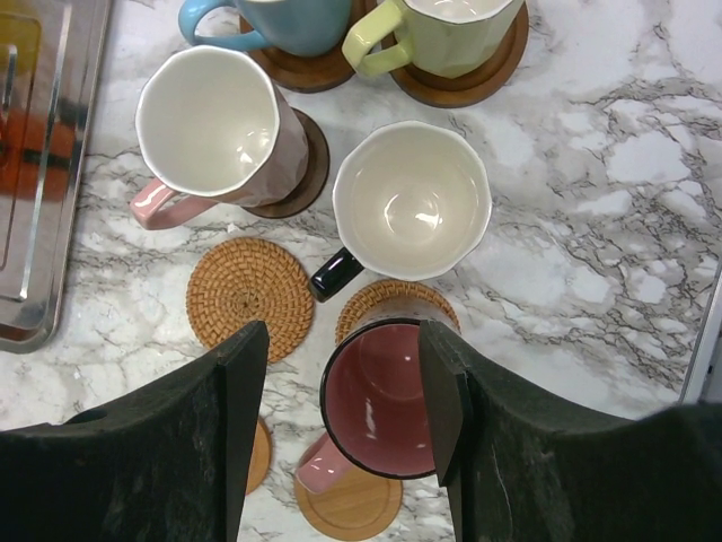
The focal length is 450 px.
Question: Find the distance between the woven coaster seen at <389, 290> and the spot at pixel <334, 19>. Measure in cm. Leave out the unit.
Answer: 19.6

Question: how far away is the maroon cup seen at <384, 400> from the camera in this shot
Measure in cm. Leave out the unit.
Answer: 34.1

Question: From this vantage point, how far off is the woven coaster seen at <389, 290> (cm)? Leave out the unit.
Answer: 35.2

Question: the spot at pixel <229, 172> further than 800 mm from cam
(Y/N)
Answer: N

